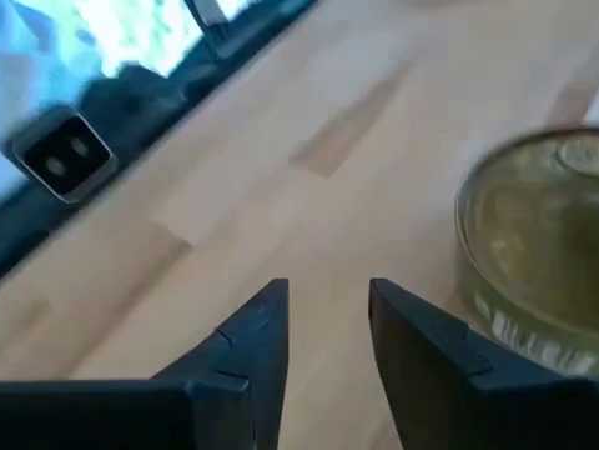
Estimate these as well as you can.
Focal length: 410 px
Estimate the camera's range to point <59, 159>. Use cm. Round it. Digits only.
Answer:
23
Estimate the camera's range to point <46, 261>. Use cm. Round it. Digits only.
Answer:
23
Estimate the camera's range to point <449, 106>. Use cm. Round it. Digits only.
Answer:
22
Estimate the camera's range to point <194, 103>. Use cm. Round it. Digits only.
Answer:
30
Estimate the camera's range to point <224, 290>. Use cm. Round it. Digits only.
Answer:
19
